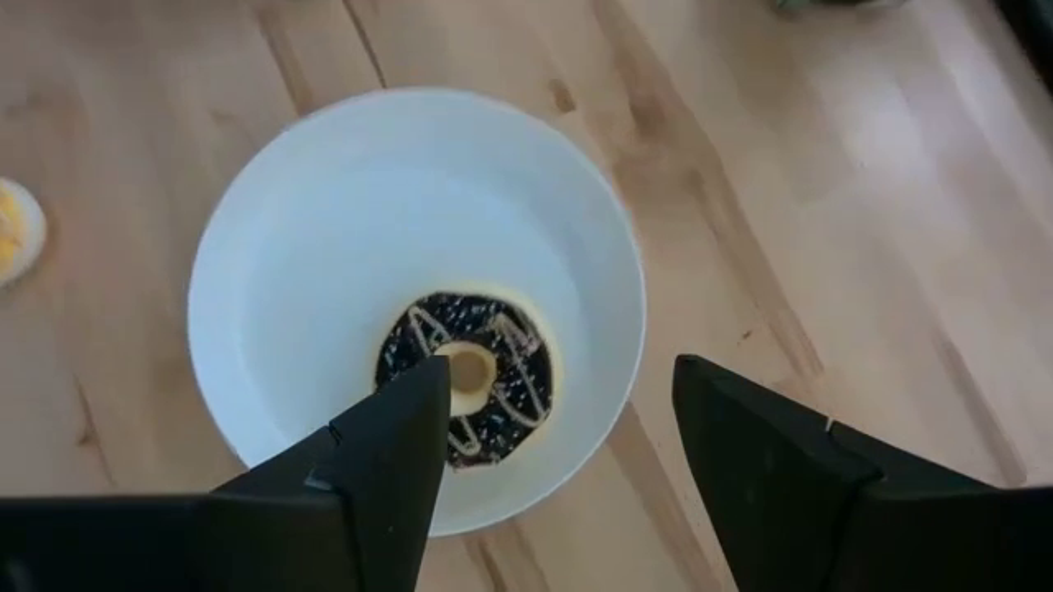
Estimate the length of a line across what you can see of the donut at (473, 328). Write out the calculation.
True size ≈ 7.0 cm
Edges: (411, 306), (529, 434)
Size in the image = √((529 - 411)² + (434 - 306)²) = 174 px
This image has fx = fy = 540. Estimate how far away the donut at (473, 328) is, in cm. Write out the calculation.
Distance from the camera = focal length · true size / size in the image = 540 · 7.0 / 174 = 21.7 cm
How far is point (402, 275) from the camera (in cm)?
24.9
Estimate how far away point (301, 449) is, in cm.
6.6
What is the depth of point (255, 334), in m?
0.232
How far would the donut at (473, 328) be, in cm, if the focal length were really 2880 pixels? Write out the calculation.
Distance from the camera = focal length · true size / size in the image = 2880 · 7.0 / 174 = 115.9 cm
